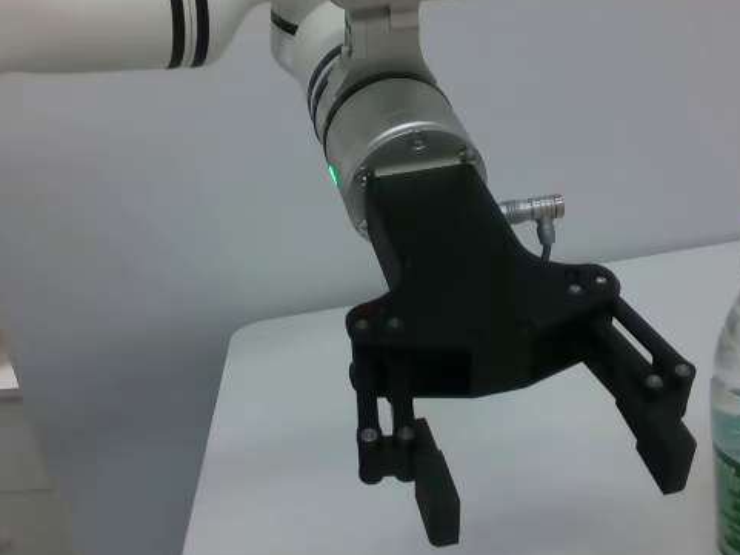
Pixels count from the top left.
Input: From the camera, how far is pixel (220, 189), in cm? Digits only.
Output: 80.1
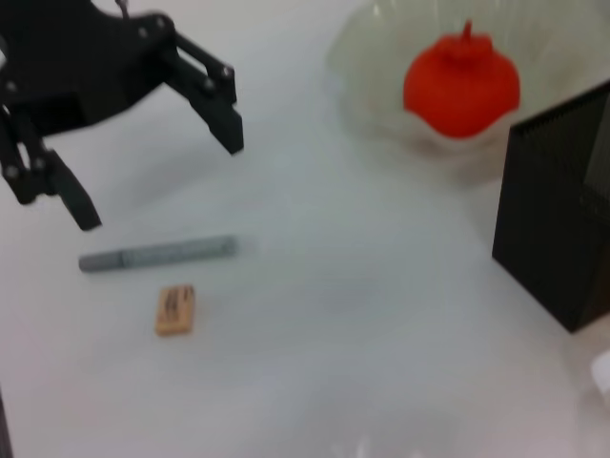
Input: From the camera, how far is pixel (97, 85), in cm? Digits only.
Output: 27.3
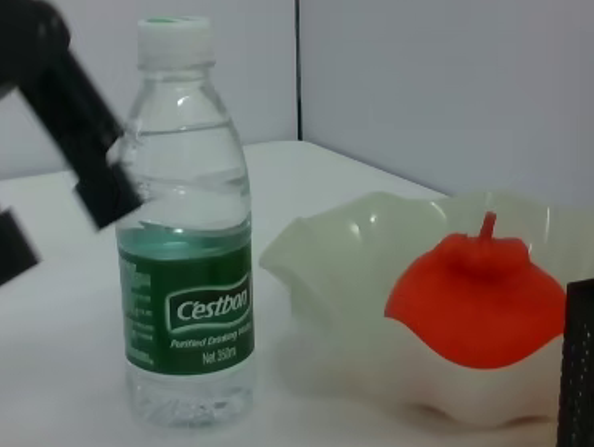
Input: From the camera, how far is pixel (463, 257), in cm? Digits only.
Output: 44.2
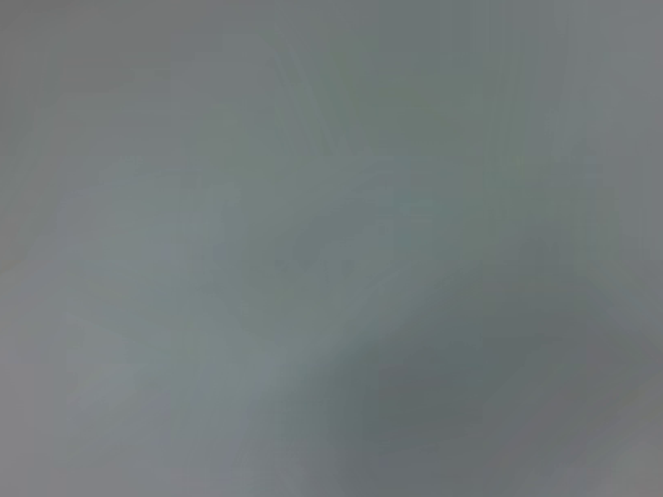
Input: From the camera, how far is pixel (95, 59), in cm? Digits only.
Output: 20.0
